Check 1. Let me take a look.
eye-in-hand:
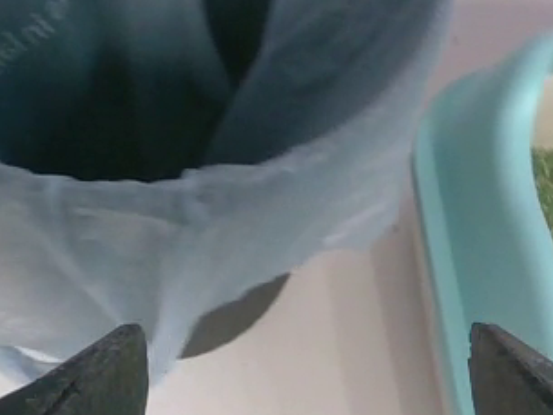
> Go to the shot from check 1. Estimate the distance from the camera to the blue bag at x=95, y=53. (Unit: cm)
The distance between the lens and the blue bag at x=95, y=53 is 40.2 centimeters.
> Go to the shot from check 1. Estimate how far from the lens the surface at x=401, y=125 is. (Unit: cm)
Relative to the camera, the surface at x=401, y=125 sits at a depth of 24.8 centimeters.
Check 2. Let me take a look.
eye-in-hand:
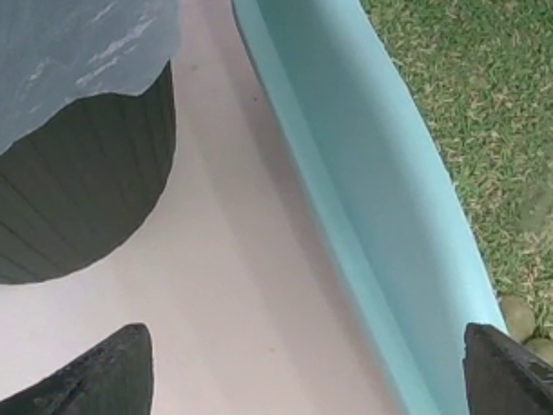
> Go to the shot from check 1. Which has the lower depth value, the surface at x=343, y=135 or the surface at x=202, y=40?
For the surface at x=343, y=135 versus the surface at x=202, y=40, closer to the camera is the surface at x=343, y=135.
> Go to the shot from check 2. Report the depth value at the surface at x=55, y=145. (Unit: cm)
In camera coordinates, the surface at x=55, y=145 has a depth of 26.1 centimeters.
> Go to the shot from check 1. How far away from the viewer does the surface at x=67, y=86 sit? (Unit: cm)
Measured from the camera, the surface at x=67, y=86 is 40.5 centimeters away.
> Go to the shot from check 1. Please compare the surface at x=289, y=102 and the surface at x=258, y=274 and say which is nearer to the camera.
Weighing the surface at x=289, y=102 against the surface at x=258, y=274 for camera distance, the nearer is the surface at x=258, y=274.
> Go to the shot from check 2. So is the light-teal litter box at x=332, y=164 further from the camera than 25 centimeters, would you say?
Yes
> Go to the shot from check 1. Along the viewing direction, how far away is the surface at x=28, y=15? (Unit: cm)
The surface at x=28, y=15 sits 37.0 centimeters from the camera.
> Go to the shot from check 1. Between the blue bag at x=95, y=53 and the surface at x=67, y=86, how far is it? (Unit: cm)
In the real scene, the surface at x=67, y=86 and the blue bag at x=95, y=53 are separated by 2.4 centimeters, point to point.
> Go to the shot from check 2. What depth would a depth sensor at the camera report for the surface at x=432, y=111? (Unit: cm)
From where the picture was taken, the surface at x=432, y=111 is about 44.0 centimeters away.
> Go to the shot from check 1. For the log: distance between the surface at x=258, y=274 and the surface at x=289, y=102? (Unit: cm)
The segment joining the surface at x=258, y=274 and the surface at x=289, y=102 has a length of 13.6 centimeters.
